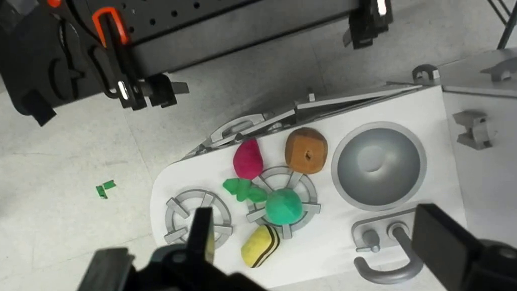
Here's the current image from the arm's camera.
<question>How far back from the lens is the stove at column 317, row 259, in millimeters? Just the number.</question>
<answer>714</answer>
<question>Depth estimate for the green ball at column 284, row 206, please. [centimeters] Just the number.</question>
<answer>63.6</answer>
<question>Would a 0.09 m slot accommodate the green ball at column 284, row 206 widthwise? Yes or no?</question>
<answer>Yes</answer>
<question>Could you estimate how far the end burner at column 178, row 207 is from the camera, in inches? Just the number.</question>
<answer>28.5</answer>
